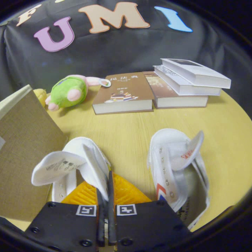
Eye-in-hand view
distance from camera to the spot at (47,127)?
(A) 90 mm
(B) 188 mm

B

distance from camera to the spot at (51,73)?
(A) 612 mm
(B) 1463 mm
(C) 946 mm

A

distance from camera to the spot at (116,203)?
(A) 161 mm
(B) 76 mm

B

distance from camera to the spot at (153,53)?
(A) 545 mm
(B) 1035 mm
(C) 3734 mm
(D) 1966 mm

A

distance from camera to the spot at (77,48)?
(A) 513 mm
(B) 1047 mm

A

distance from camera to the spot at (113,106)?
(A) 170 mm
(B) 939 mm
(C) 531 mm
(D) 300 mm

D

